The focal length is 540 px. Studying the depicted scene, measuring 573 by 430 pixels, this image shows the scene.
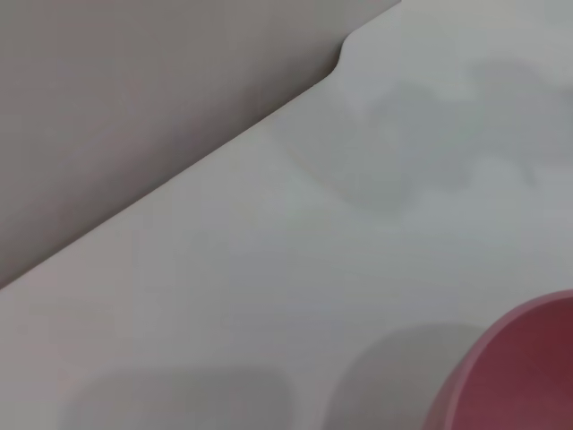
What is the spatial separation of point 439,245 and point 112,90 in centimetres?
20.7

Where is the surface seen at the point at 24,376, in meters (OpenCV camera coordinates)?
(-0.126, 0.078, 0.270)

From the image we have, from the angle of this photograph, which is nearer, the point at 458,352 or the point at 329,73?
the point at 458,352

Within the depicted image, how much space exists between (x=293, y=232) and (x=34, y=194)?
148 mm

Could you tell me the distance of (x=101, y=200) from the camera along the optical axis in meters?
0.348

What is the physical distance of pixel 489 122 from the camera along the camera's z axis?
0.389m

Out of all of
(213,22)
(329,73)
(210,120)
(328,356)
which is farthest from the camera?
(329,73)

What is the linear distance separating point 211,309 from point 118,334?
0.161ft

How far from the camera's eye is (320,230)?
32.9cm

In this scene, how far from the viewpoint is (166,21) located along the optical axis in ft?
0.990

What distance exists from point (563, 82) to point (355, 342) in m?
0.276

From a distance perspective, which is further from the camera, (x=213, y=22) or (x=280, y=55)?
(x=280, y=55)

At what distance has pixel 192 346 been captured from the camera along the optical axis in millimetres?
282

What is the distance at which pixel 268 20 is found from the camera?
364 millimetres

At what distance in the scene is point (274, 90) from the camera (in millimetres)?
417

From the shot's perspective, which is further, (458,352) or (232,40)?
(232,40)

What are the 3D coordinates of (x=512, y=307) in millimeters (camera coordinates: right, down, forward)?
(127, 50, 301)

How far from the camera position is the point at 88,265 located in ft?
1.017

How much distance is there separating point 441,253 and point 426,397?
0.088m

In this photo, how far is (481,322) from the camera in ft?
0.971

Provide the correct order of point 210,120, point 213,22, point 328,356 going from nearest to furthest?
point 328,356 → point 213,22 → point 210,120

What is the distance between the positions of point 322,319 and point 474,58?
261 mm

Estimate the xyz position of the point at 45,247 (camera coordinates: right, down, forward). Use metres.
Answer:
(-0.144, 0.019, 0.337)
